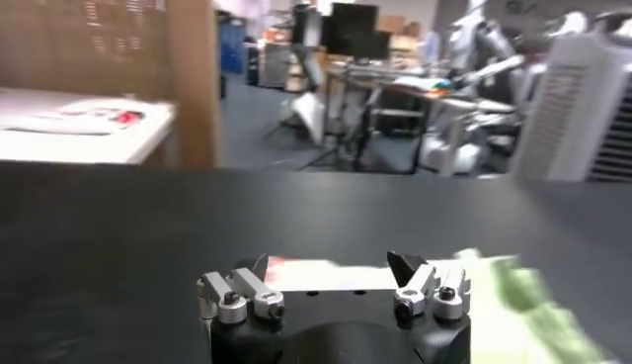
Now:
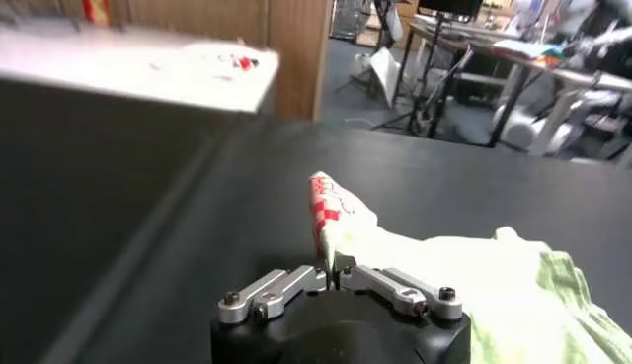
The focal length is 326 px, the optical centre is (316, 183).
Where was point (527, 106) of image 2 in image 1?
[441, 132]
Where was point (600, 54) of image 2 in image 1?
[487, 84]
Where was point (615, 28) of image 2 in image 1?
[495, 62]
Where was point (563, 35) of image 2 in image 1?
[455, 70]
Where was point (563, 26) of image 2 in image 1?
[453, 63]
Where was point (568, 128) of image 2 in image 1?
[475, 148]
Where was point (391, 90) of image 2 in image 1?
[319, 130]
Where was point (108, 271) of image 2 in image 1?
out of view
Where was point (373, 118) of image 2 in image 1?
[303, 158]
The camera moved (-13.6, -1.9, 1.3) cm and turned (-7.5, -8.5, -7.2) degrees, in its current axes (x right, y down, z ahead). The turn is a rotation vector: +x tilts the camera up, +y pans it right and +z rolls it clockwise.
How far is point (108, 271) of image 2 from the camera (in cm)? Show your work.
In image 1: out of view, so can't triangulate
Depth by eye ~ 26.5 cm
